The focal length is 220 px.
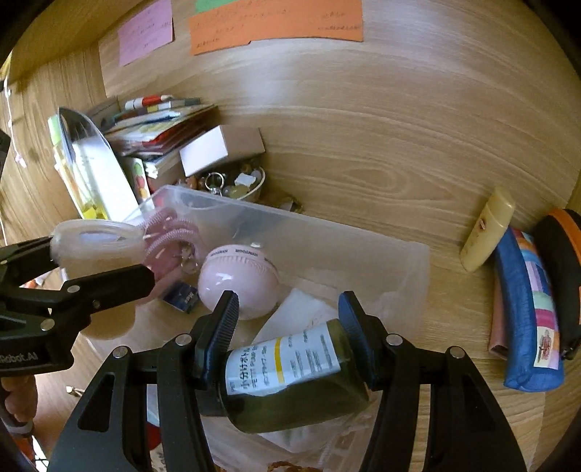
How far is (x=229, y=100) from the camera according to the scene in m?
0.231

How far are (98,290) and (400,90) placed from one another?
272mm

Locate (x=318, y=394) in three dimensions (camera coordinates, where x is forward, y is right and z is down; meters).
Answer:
(0.071, 0.012, 0.058)

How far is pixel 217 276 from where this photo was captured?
5.77 inches

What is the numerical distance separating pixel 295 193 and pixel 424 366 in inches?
10.01

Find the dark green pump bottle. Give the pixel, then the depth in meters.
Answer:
[291,370], 0.074 meters

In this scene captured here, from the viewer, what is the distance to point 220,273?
147mm

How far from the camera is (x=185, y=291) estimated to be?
0.193m

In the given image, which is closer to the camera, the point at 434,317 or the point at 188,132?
the point at 434,317

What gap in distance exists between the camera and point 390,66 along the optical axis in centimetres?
14.6

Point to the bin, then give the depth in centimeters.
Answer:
(363,236), 14.7 centimeters

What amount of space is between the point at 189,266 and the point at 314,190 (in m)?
0.173

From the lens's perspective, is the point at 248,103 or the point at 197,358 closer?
the point at 197,358

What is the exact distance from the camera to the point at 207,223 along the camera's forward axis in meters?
0.214

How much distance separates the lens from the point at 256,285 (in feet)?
0.487

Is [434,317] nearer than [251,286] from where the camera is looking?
No

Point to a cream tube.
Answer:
(487, 230)

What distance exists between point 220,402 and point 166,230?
0.557 ft

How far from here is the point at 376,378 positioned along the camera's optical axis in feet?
0.203

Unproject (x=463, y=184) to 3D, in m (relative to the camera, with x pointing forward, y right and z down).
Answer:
(0.188, 0.198, -0.065)

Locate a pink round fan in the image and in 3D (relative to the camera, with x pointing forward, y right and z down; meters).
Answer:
(238,279), at (0.146, -0.032, 0.025)
